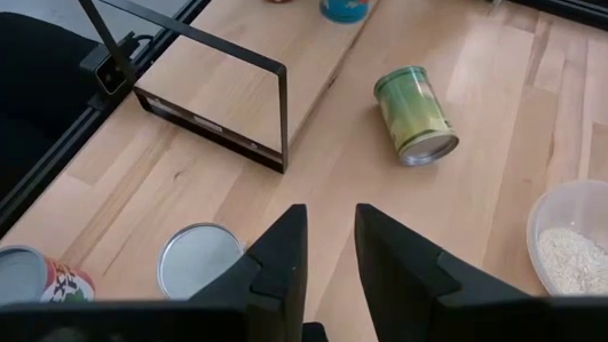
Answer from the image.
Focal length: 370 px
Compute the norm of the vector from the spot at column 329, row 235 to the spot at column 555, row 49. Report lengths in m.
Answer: Estimated: 0.450 m.
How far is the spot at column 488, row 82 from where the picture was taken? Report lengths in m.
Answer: The spot at column 488, row 82 sits about 0.511 m away.
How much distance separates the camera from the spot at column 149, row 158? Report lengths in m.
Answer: Approximately 0.432 m.
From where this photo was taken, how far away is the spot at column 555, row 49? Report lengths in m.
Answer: Its depth is about 0.546 m.
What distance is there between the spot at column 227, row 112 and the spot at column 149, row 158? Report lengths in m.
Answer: Around 0.110 m.
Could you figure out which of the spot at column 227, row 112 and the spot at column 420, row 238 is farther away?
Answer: It's the spot at column 227, row 112.
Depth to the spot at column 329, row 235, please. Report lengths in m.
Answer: About 0.403 m from the camera.
